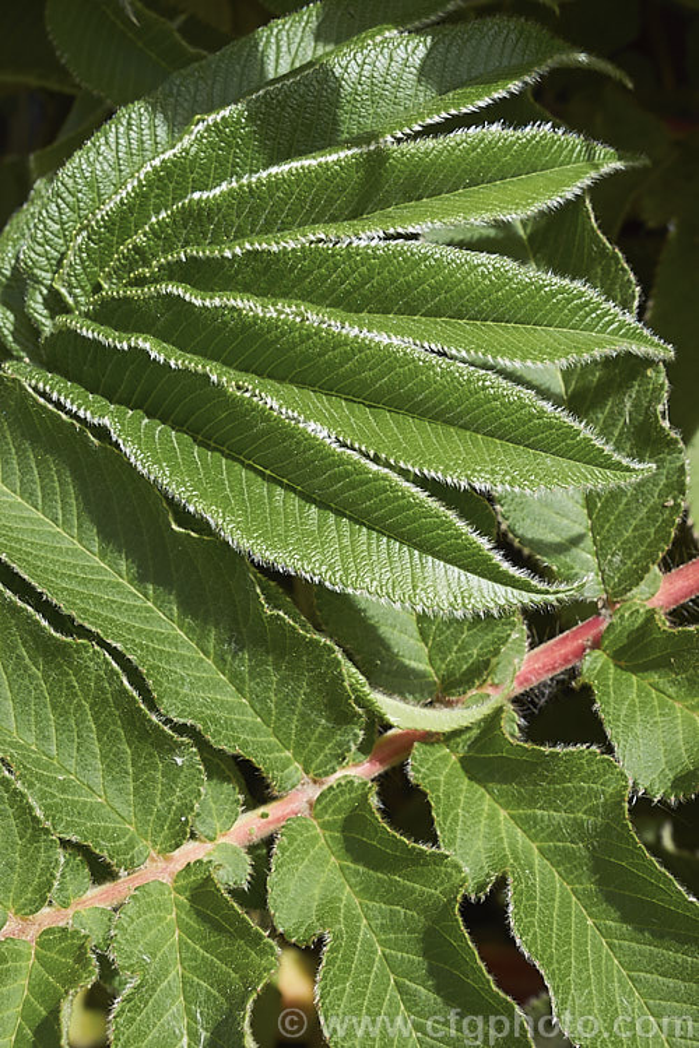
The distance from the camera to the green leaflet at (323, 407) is 25.6 centimeters.
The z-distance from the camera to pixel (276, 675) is 26.7 centimeters.
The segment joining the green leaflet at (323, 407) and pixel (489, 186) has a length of 5.0 centimeters.
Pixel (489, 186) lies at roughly 27.1 centimeters from the camera.
